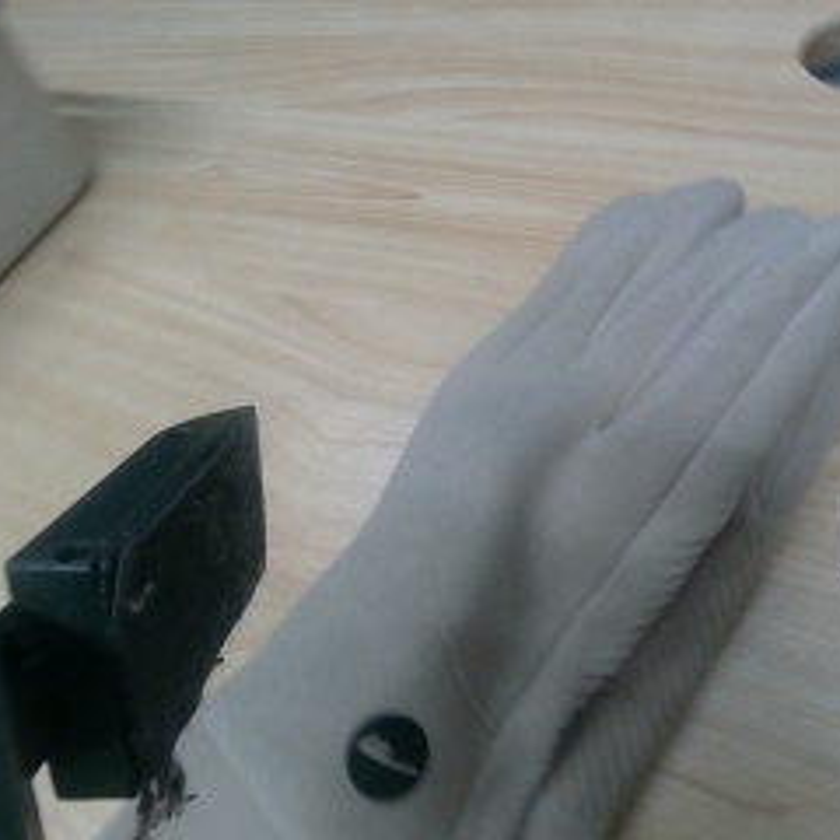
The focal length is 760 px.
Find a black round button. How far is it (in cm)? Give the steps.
Location: (386, 754)
Edges: (357, 788), (419, 726)
Size in the image = sqrt((419 - 357)^2 + (788 - 726)^2) = 88 px
Real size: about 1.5 cm
Distance from the camera = focal length * real size / size in the image = 760 * 1.5 / 88 = 13.0 cm
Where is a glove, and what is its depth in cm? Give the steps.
Location: (582, 474)
Edges: (405, 452), (705, 675)
Size in the image = sqrt((705 - 405)^2 + (675 - 452)^2) = 374 px
Real size: about 8.2 cm
Distance from the camera = focal length * real size / size in the image = 760 * 8.2 / 374 = 16.7 cm
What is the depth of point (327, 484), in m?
0.217
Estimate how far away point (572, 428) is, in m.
0.170
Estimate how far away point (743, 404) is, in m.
0.164
